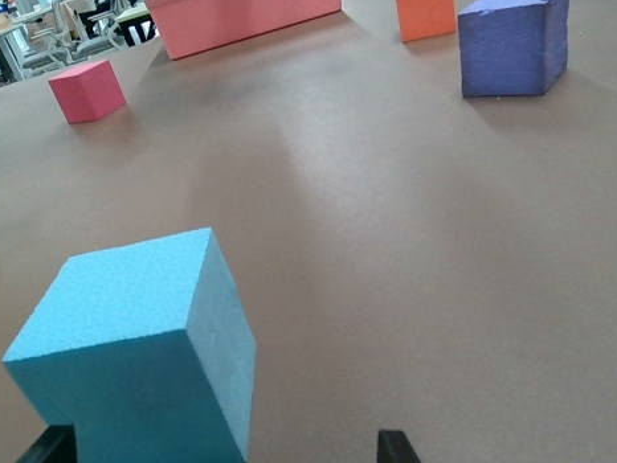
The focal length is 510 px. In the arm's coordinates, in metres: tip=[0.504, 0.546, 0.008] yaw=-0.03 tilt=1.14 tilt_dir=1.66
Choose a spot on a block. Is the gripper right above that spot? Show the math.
Block: at (135, 359)
Spot straight below the gripper: (231, 439)
Error right in the picture ~ -0.018 m
Error up in the picture ~ 0.003 m
Picture right, in the arm's axes = (cos(yaw), sin(yaw)) = (cos(-0.03), sin(-0.03)) = (1.000, -0.030)
Picture up, in the arm's axes = (-sin(yaw), cos(yaw)) = (0.030, 1.000)
Move = error right * picture right + error up * picture up = -0.018 * (1.000, -0.030) + 0.003 * (0.030, 1.000) = (-0.018, 0.004) m
Target = tip + move = (0.504, 0.546) + (-0.018, 0.004) = (0.486, 0.550) m
Length of the move = sqrt((-0.018)**2 + 0.004**2) = 0.018 m
Lined up (within 0.02 m)? 0.018 < 0.02, so yes
